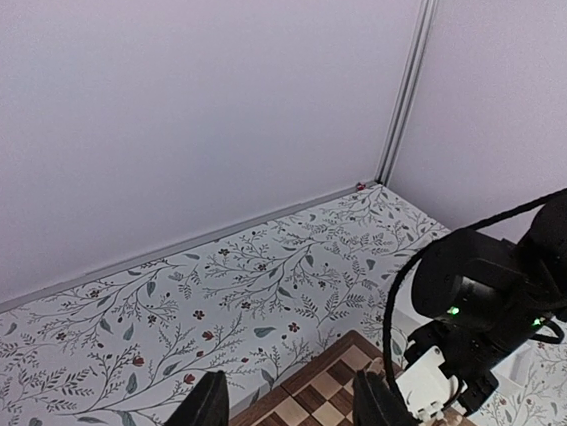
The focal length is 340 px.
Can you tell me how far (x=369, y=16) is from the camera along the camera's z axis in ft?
1.990

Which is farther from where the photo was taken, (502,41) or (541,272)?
(502,41)

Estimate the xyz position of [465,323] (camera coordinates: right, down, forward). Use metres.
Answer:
(0.132, 0.081, 0.216)

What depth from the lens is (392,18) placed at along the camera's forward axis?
650mm

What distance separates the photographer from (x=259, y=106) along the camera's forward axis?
57.5 centimetres

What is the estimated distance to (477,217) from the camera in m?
0.749

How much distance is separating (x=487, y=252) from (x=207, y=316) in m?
0.394

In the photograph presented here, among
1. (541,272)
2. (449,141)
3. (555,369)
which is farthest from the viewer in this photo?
(449,141)

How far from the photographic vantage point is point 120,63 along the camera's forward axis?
38.9 centimetres

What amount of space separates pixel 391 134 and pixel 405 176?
0.123 m

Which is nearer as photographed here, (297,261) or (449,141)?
(297,261)

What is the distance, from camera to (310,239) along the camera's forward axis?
66.4 centimetres

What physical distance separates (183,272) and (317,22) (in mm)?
496

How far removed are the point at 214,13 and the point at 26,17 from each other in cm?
26.1

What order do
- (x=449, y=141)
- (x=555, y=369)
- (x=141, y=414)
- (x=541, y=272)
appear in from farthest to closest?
(x=449, y=141), (x=555, y=369), (x=141, y=414), (x=541, y=272)

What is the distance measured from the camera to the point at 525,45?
21.26 inches

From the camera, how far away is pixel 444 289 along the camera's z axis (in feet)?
0.699

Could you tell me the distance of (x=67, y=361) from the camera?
1.218ft

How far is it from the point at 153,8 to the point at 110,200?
291mm

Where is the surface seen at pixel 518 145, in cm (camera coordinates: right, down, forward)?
(52.0, -15.1, 62.3)

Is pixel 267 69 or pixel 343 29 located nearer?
pixel 267 69

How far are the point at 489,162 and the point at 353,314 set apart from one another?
1.617 ft

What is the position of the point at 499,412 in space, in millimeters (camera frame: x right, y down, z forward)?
(320, 298, 377)
